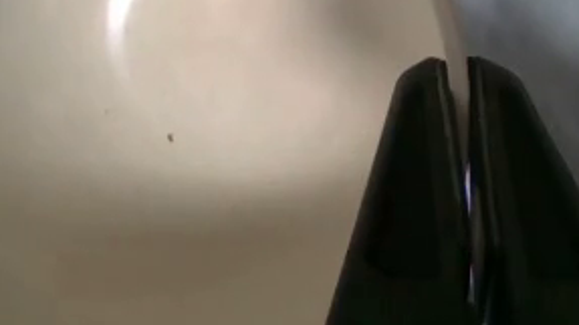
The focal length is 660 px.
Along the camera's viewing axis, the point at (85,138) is 19.5 centimeters out.
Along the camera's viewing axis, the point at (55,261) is 18.3 centimeters out.
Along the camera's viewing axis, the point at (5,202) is 18.5 centimeters out.
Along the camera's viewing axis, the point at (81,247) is 18.6 centimeters out.
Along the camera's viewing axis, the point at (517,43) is 66.0 centimeters out.
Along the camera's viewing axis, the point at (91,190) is 19.3 centimeters out.
